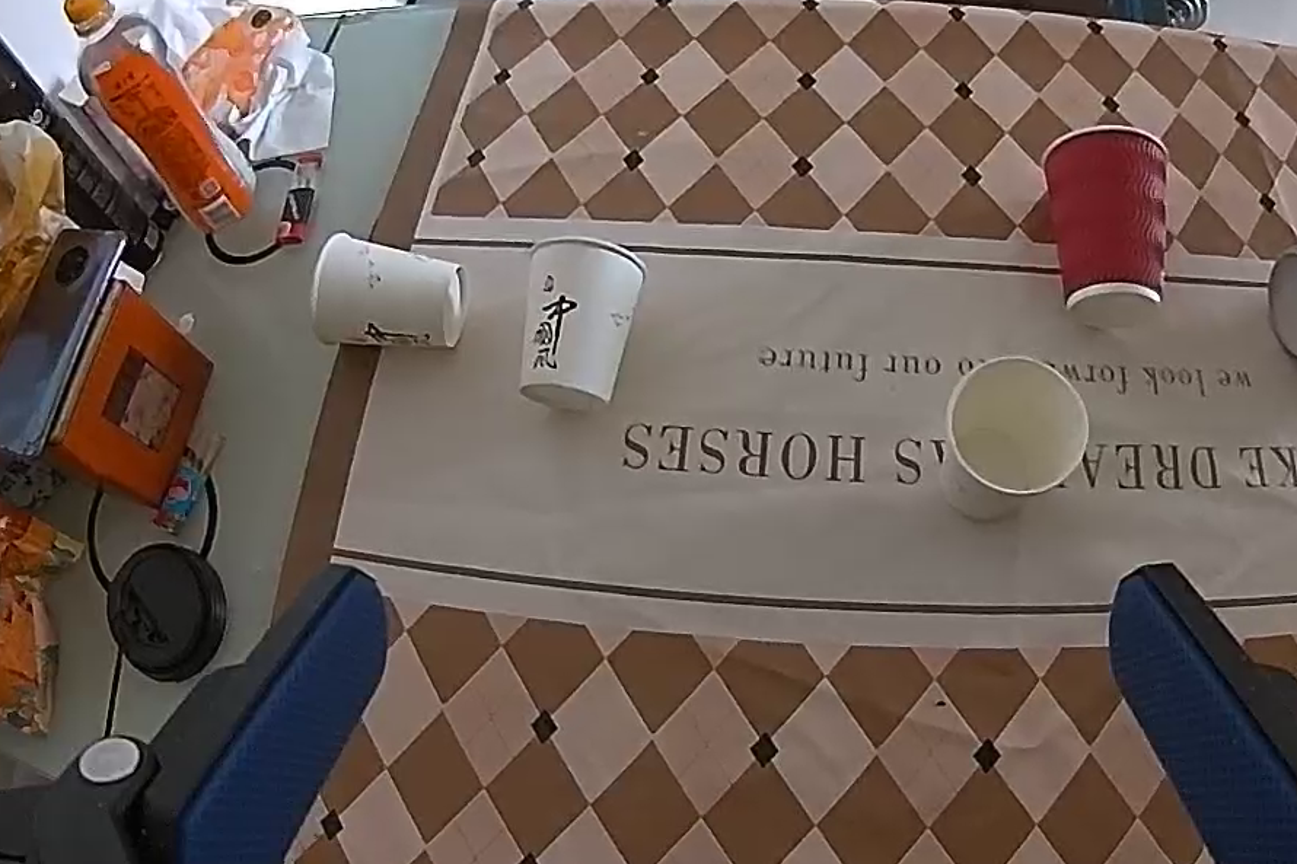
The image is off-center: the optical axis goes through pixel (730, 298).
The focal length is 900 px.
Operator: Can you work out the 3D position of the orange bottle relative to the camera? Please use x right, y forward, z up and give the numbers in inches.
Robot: (-15.8, 18.4, 6.4)
